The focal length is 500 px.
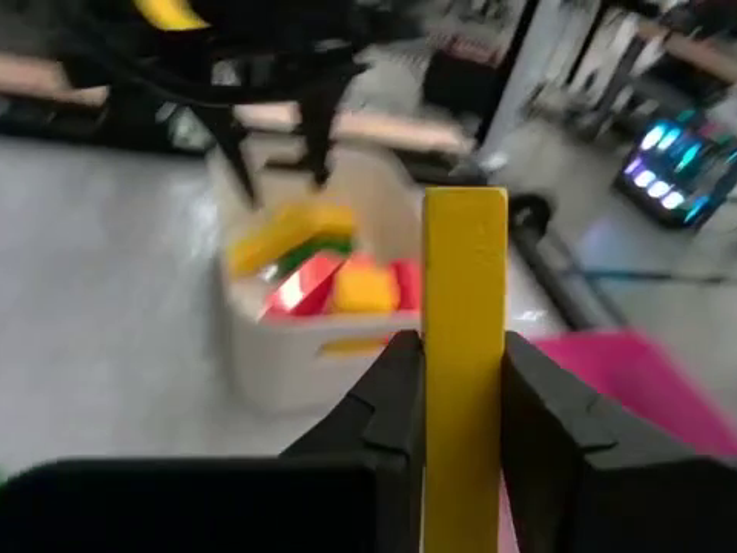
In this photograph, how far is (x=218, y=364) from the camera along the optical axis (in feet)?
1.04

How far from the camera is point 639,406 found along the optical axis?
12.74 inches

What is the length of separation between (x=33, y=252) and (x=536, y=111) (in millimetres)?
4103

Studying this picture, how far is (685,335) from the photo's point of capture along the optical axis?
1953 millimetres

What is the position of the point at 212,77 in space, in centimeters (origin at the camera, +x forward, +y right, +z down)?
(23.9, -7.3, -9.4)

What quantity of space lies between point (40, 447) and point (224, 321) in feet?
0.41

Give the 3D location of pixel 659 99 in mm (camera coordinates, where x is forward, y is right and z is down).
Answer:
(2911, 1765, -1075)

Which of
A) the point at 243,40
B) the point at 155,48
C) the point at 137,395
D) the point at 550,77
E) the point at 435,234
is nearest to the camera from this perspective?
the point at 435,234

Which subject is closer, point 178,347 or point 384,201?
point 178,347

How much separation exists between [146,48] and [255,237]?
0.17m

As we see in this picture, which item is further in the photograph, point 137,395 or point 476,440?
point 137,395

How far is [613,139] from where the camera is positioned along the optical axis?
3.75m

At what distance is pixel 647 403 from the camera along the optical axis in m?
0.32

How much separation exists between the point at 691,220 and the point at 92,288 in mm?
3179

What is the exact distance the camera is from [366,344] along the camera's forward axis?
0.27 metres

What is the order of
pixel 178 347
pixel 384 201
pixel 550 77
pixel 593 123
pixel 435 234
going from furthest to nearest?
pixel 550 77
pixel 593 123
pixel 384 201
pixel 178 347
pixel 435 234

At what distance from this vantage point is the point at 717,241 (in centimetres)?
275.8

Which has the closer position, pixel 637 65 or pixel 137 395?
pixel 137 395

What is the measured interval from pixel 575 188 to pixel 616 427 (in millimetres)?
3111

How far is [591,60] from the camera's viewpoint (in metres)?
3.96

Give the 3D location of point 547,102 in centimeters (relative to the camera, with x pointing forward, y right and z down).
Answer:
(398.5, 146.2, -142.1)

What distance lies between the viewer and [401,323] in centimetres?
26.3
